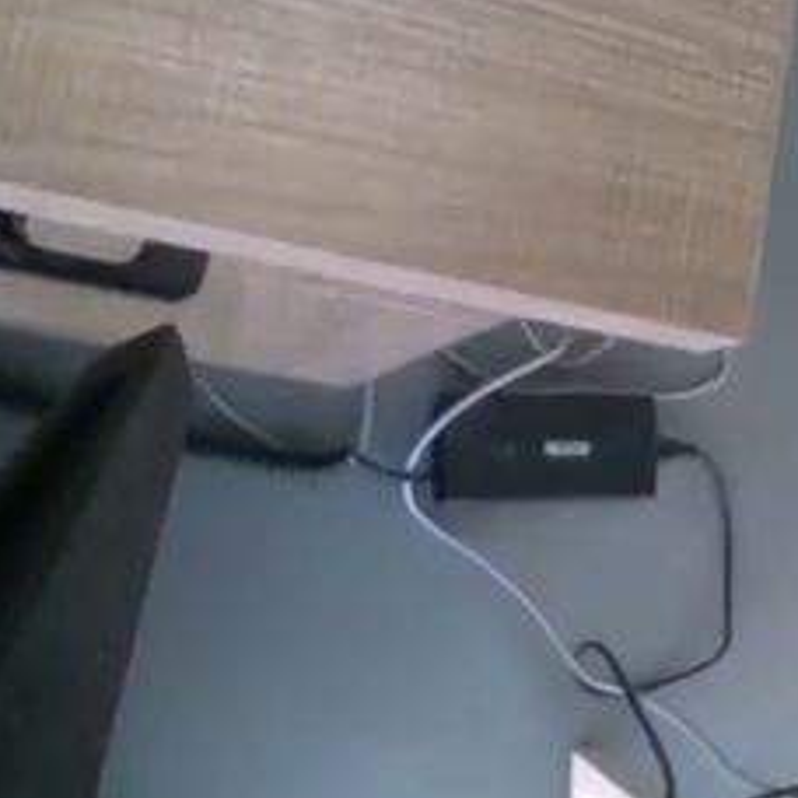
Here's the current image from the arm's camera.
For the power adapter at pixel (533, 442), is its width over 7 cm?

yes

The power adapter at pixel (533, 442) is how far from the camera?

41.2 in

